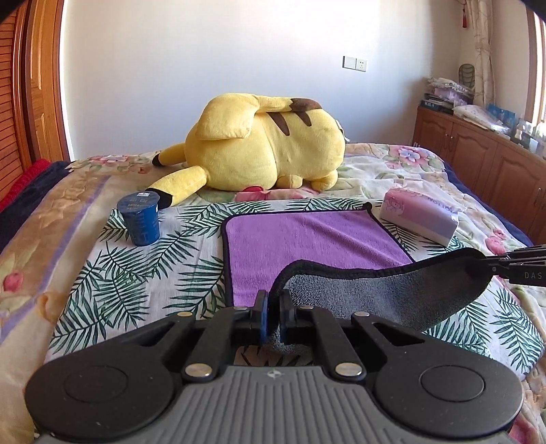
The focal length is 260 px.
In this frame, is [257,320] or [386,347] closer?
[386,347]

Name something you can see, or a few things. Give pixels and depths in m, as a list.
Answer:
- purple towel [307,242]: 0.368 m
- wooden cabinet [484,160]: 0.999 m
- yellow plush toy [266,143]: 0.518 m
- pink tissue pack [419,214]: 0.400 m
- blue cup [139,218]: 0.314 m

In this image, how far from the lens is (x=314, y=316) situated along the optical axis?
0.312 ft

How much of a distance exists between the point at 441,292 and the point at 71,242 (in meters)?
0.53

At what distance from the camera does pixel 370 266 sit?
330mm

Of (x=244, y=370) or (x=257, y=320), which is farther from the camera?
(x=257, y=320)

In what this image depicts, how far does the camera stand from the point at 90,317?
0.739ft

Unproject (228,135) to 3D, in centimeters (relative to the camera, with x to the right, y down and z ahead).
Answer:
(-9.2, -19.5, 45.7)

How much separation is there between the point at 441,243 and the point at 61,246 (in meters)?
0.67

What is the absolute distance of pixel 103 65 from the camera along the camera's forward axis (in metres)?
0.97

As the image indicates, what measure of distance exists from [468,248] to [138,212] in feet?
1.31

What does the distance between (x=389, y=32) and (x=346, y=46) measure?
14.09 inches

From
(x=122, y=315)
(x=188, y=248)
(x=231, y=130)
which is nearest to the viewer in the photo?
(x=122, y=315)

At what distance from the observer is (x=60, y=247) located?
317 mm

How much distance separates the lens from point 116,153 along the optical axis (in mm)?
1321

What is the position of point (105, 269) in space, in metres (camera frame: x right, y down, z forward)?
(-0.233, 0.045, 0.289)

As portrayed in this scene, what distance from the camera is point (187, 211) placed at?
1.410 feet

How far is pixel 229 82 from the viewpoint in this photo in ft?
4.05
